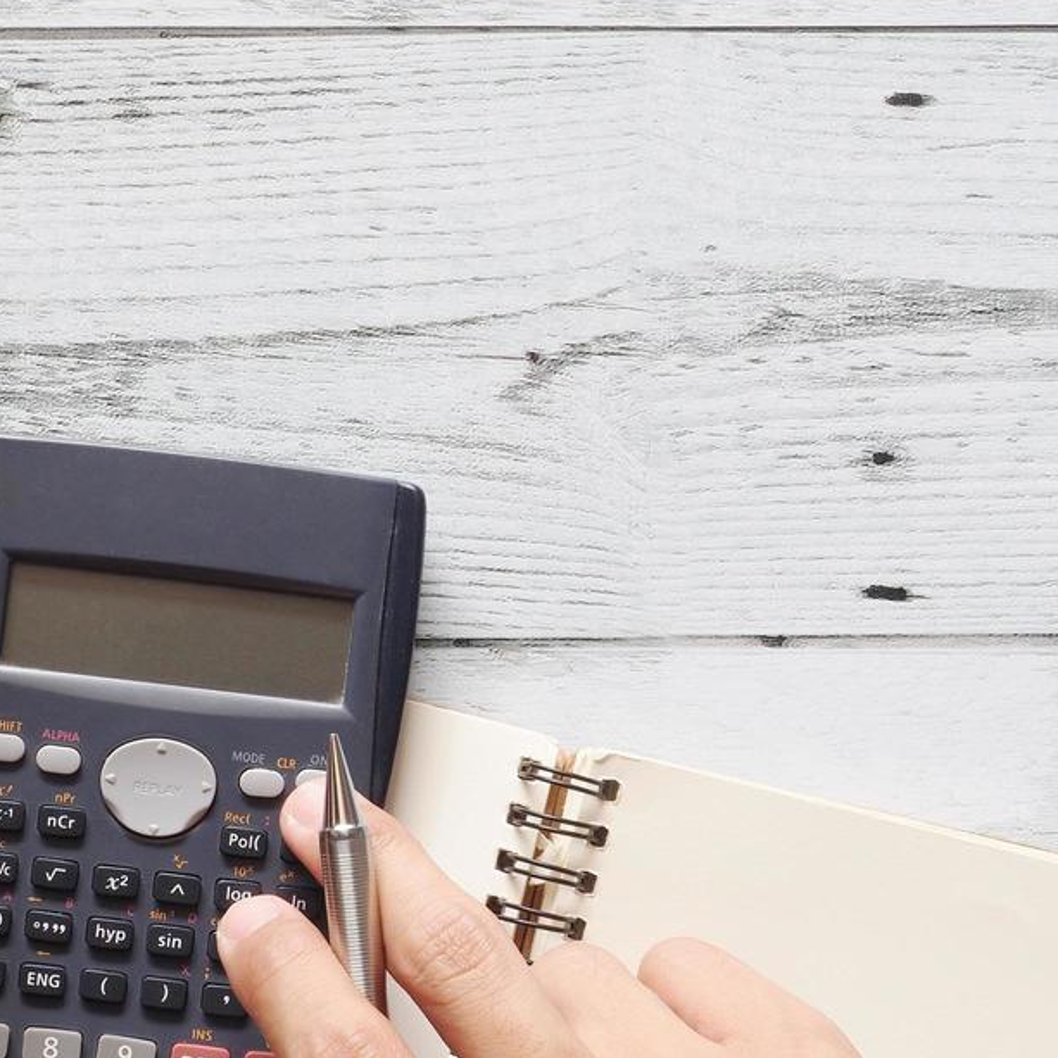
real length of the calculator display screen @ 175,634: 6.2 centimetres
